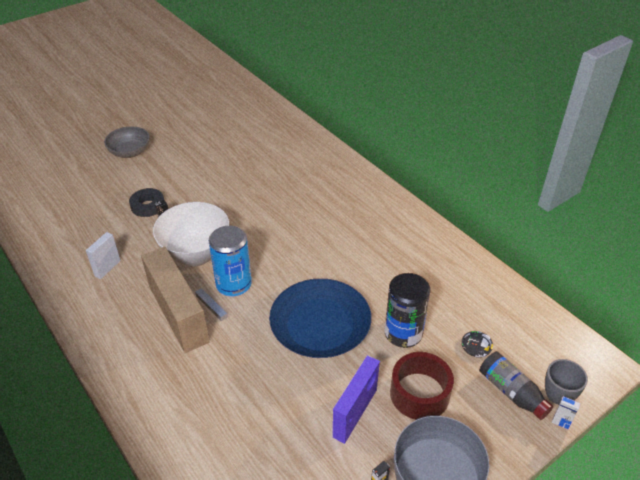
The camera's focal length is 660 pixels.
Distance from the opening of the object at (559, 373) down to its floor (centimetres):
5.1 centimetres
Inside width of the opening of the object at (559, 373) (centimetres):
5.4 centimetres
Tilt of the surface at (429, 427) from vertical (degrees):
6°
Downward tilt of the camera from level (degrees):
44°
